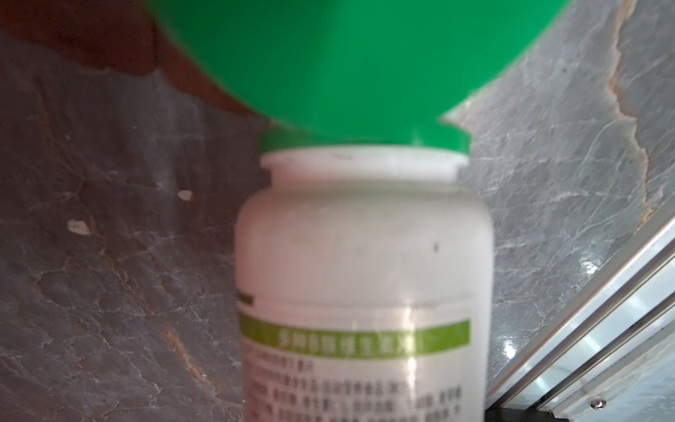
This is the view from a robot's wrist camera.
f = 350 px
[request] In this picture, how far from the camera is the spot at pixel (19,341)?
1. 4.4 cm
2. 2.2 cm
3. 8.9 cm
4. 18.0 cm
[reply] 4
[request] The spot at pixel (109,190) vs the spot at pixel (612,54), which is nearer the lens?
1. the spot at pixel (612,54)
2. the spot at pixel (109,190)
[reply] 1
[request] What depth does the camera see the spot at pixel (223,293) at?
1. 15.8 cm
2. 25.7 cm
3. 67.6 cm
4. 41.7 cm
[reply] 1
[request] Between the spot at pixel (70,399) and the spot at pixel (672,243), what's closest to the camera?
1. the spot at pixel (672,243)
2. the spot at pixel (70,399)
[reply] 1
[request] Distance of the spot at pixel (521,418) from the lens?
1. 12.0 cm
2. 24.0 cm
3. 6.0 cm
[reply] 2
